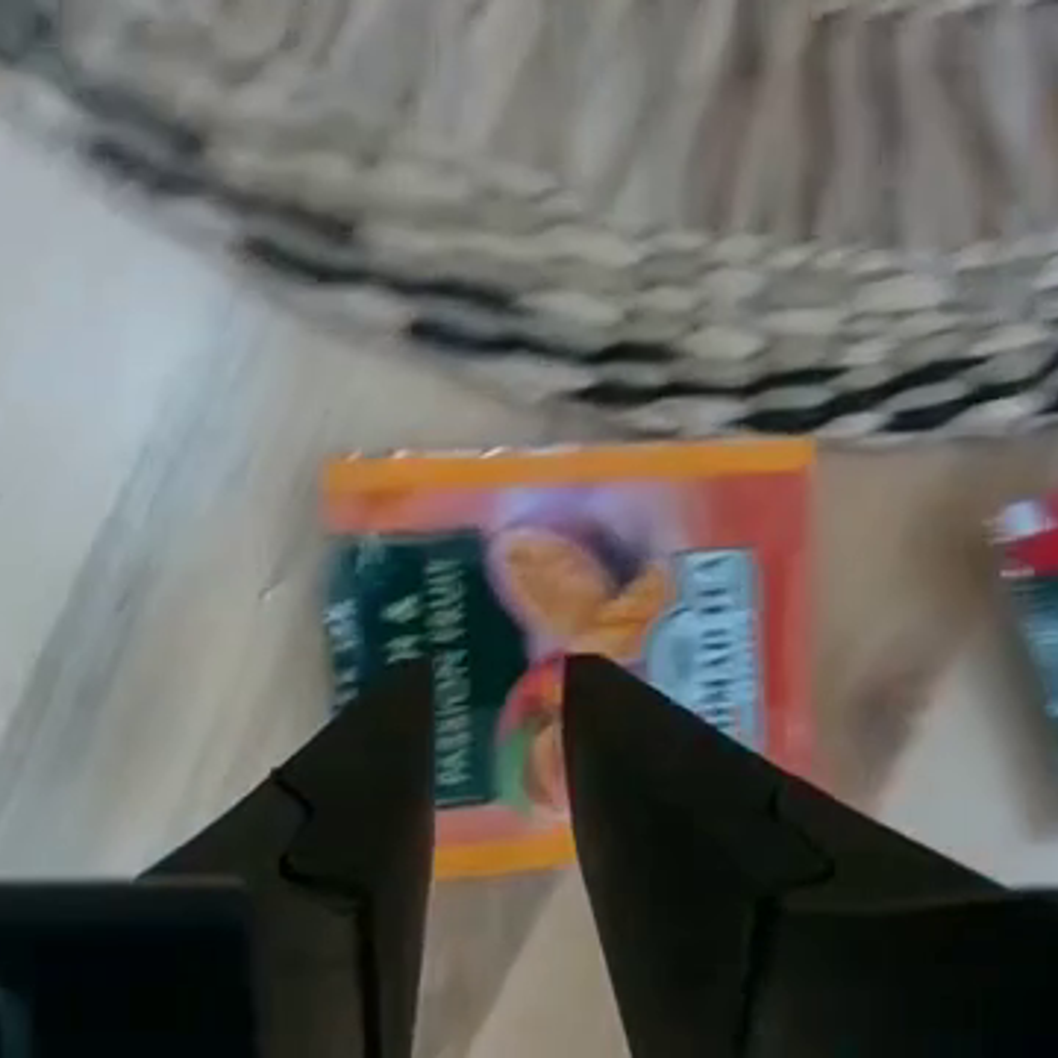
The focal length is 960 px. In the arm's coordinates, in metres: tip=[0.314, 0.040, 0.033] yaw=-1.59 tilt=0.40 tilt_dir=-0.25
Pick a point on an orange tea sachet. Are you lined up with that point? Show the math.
Orange tea sachet: at (574, 601)
Going straight down, the gripper lands at: (463, 672)
Offset right in the picture ≈ 0.017 m
Offset up in the picture ≈ 0.011 m
Picture right, in the arm's axes = (cos(yaw), sin(yaw)) = (cos(-1.59), sin(-1.59)) = (-0.019, -1.000)
Picture up, in the arm's axes = (-sin(yaw), cos(yaw)) = (1.000, -0.019)
Move = offset right × picture right + offset up × picture up = 0.017 × (-0.019, -1.000) + 0.011 × (1.000, -0.019) = (0.011, -0.017) m
Target = tip + move = (0.314, 0.040) + (0.011, -0.017) = (0.325, 0.023) m
Length of the move = √(0.011² + (-0.017)²) = 0.02025 m
Lined up (within 0.02 m)? 0.02025 ≥ 0.02, so no
